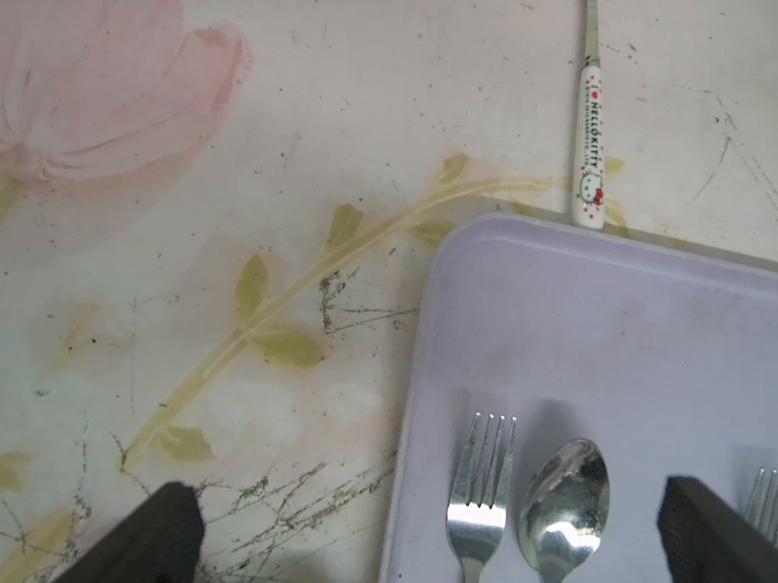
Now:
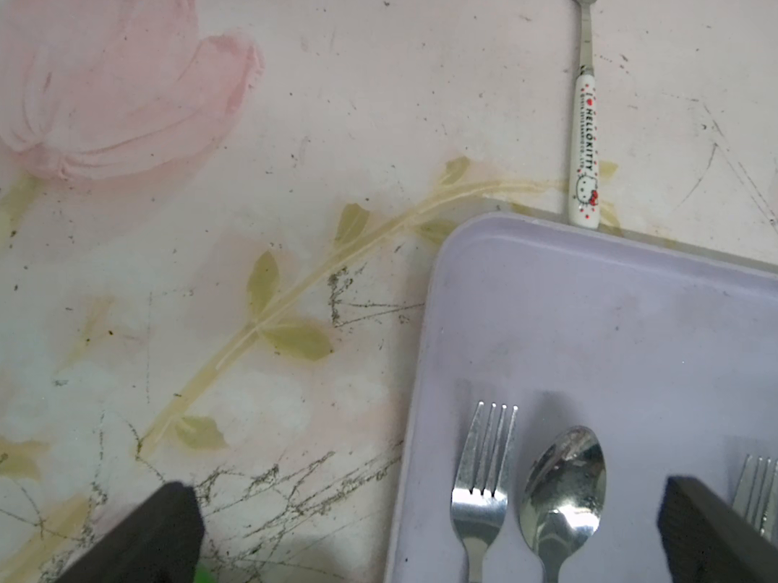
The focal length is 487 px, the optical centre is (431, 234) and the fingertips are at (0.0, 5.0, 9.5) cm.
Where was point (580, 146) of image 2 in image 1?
[585, 142]
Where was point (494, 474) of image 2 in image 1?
[492, 488]
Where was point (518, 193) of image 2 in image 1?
[519, 191]
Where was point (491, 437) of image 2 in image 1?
[489, 449]
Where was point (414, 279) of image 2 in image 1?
[409, 283]
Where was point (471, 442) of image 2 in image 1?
[467, 454]
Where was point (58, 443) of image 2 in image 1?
[40, 455]
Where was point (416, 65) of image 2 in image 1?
[412, 57]
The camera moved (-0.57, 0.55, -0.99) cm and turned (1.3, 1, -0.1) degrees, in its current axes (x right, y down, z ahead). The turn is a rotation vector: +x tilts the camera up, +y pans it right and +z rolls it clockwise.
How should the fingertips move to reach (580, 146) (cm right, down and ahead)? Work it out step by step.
Match in image 1: (585, 142)
Lens distortion: small
Corrected for the turn = (585, 142) rotated by (-1.3, -1, 0.1) degrees = (575, 154)
Disparity in y = 154 - 146 = 8 px, too small to triangulate
Estimated depth ~ 24.7 cm
Right of the camera ~ 7.6 cm
Down from the camera ~ -4.2 cm
Offset = (right, down, depth) - fingertips = (7.6, -4.2, 24.7) - (0.0, 5.0, 9.5) = (7.6, -9.2, 15.2) cm
If I closed now, would that point be between the fingertips? no
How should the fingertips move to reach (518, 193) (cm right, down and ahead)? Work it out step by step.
Match in image 1: (519, 191)
Lens distortion: small
Corrected for the turn = (519, 191) rotated by (-1.3, -1, 0.1) degrees = (510, 202)
Disparity in y = 202 - 193 = 9 px, too small to triangulate
Estimated depth ~ 24.6 cm
Right of the camera ~ 4.4 cm
Down from the camera ~ -1.9 cm
Offset = (right, down, depth) - fingertips = (4.4, -1.9, 24.6) - (0.0, 5.0, 9.5) = (4.4, -6.9, 15.1) cm
If I closed now, would that point be between the fingertips? no
